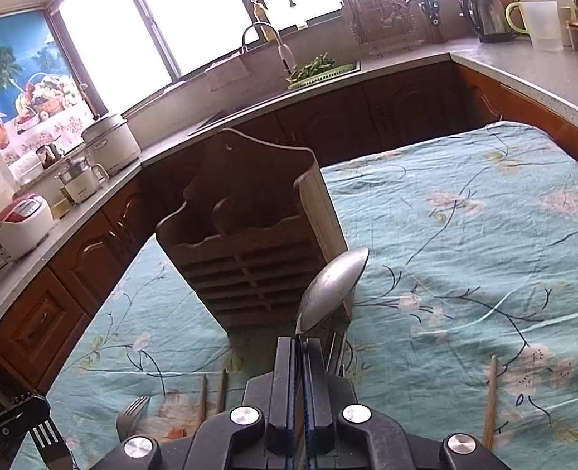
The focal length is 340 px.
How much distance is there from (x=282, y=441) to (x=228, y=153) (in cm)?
27.5

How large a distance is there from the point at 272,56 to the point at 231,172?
1.604m

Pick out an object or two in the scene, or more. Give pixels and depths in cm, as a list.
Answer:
- spoon (334,286): 11.3 cm

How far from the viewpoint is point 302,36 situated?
157.3 centimetres

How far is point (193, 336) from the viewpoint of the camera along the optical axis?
379mm

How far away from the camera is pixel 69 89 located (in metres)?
1.902

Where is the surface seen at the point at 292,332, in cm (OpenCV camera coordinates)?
(0.3, 9.4, 32.3)

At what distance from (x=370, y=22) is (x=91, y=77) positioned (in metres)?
1.956

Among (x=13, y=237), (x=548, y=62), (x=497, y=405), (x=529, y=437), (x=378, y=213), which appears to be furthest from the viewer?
(x=13, y=237)

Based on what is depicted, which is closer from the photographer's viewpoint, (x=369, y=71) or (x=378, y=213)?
(x=378, y=213)

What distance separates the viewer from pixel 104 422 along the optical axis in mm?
307

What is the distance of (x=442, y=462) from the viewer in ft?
0.191

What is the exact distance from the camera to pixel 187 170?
59.33 inches

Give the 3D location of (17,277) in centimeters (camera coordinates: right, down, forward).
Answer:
(-95.3, 12.8, 92.0)

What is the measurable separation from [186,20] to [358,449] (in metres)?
2.307

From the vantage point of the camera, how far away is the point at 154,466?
0.058 metres

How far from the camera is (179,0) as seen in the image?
1.703 m

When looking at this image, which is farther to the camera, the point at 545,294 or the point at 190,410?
the point at 190,410
